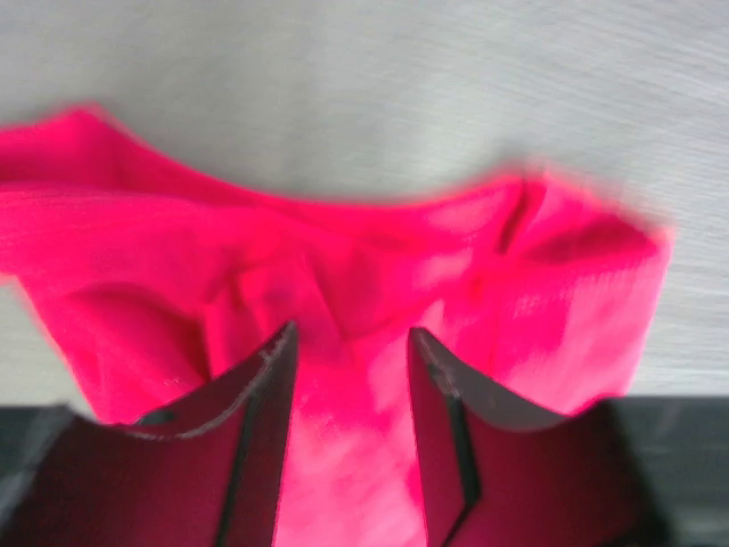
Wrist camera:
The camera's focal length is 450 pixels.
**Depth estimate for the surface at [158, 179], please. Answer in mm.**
That's 140 mm.

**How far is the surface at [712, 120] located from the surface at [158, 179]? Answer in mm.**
approx 220 mm

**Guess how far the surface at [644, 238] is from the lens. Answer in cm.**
Looks like 18.8 cm.

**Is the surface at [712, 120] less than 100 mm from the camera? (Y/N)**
N

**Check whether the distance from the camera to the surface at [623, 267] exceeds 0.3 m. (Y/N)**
N

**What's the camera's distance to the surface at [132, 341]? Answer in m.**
I'd estimate 0.144 m.

